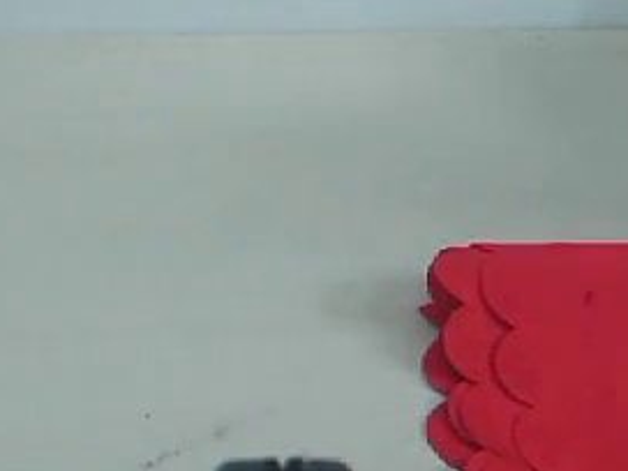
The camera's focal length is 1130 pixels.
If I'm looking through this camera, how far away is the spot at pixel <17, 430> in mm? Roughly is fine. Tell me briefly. Looks like 403 millimetres.
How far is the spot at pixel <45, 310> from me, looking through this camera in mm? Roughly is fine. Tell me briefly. About 460 millimetres from the camera.
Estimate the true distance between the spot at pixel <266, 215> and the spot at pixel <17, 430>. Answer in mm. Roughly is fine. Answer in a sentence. That's roughly 165 millimetres.
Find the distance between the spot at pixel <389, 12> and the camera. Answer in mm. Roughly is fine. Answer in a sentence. The spot at pixel <389, 12> sits about 686 millimetres away.
